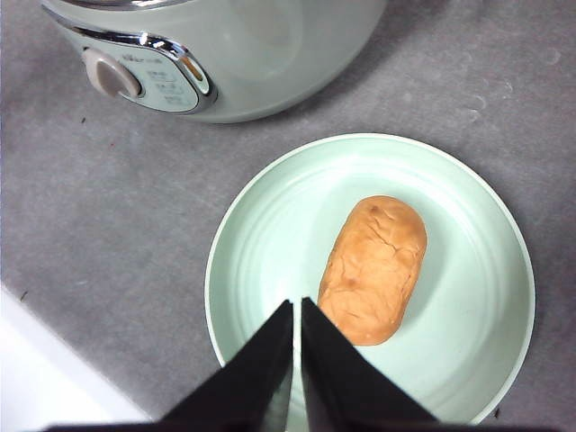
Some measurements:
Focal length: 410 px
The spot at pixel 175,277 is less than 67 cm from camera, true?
Yes
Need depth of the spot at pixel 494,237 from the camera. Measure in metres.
~0.256 m
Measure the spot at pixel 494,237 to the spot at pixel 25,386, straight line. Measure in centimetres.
~34.8 cm
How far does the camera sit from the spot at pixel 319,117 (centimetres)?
~32.2 cm
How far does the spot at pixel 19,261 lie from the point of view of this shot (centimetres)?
~33.7 cm
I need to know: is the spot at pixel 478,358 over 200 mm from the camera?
Yes
